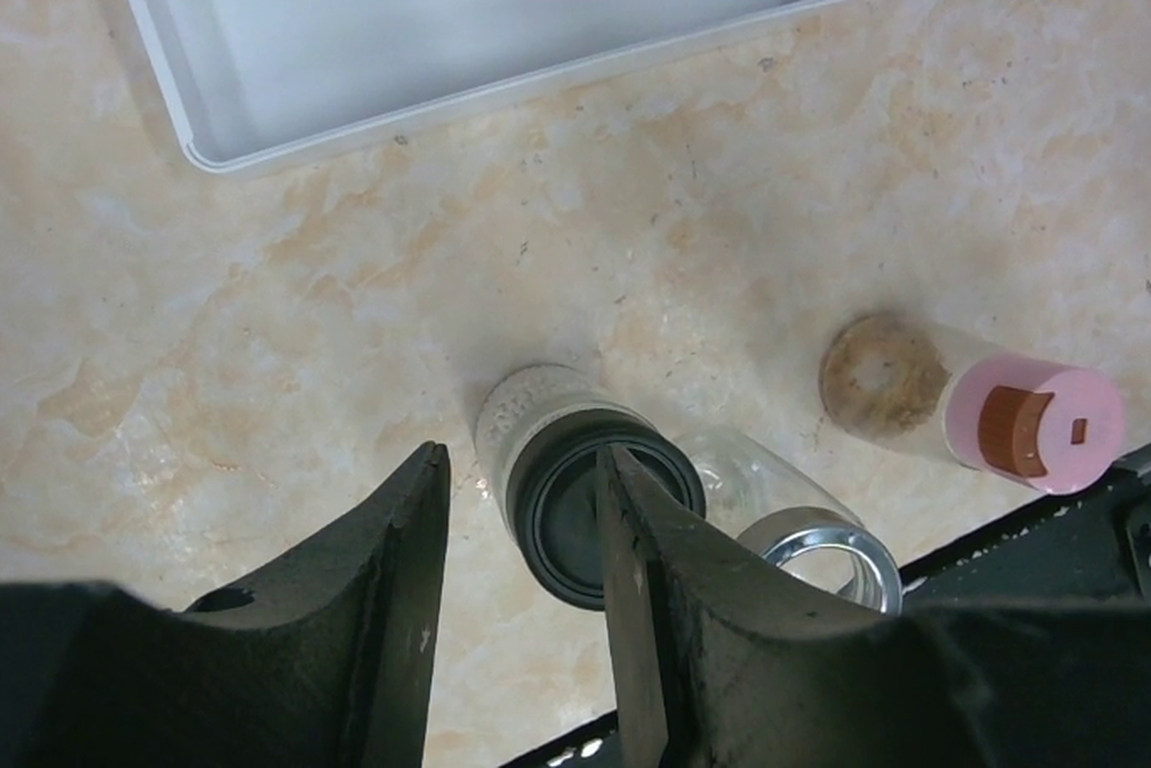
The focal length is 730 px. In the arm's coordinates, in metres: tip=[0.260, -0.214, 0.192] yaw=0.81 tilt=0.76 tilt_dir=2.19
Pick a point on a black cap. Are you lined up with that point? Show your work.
Black cap: pixel (551, 499)
Where the gripper would land if lowered straight down: (450, 360)
Gap right in the picture ≈ 0.021 m
Gap up in the picture ≈ -0.031 m
Picture right, in the arm's axes = (cos(yaw), sin(yaw)) = (cos(0.81), sin(0.81)) = (0.689, 0.724)
Picture up, in the arm's axes = (-sin(yaw), cos(yaw)) = (-0.724, 0.689)
Move = gap right × picture right + gap up × picture up = 0.021 × (0.689, 0.724) + (-0.031) × (-0.724, 0.689) = (0.037, -0.006) m
New position = tip + move = (0.260, -0.214) + (0.037, -0.006) = (0.297, -0.220) m
Length of the move = √(0.037² + (-0.006)²) = 0.037 m
Lined up (within 0.02 m)? 0.037 ≥ 0.02, so no
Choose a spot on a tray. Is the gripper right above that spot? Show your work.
Tray: pixel (318, 57)
Where the gripper would land if lowered straight down: (450, 360)
Gap right in the picture ≈ -0.054 m
Gap up in the picture ≈ 0.124 m
Picture right, in the arm's axes = (cos(yaw), sin(yaw)) = (cos(0.81), sin(0.81)) = (0.689, 0.724)
Picture up, in the arm's axes = (-sin(yaw), cos(yaw)) = (-0.724, 0.689)
Move = gap right × picture right + gap up × picture up = -0.054 × (0.689, 0.724) + 0.124 × (-0.724, 0.689) = (-0.127, 0.046) m
New position = tip + move = (0.260, -0.214) + (-0.127, 0.046) = (0.133, -0.168) m
Length of the move = √((-0.127)² + 0.046²) = 0.135 m
Lined up (within 0.02 m)? 0.135 ≥ 0.02, so no
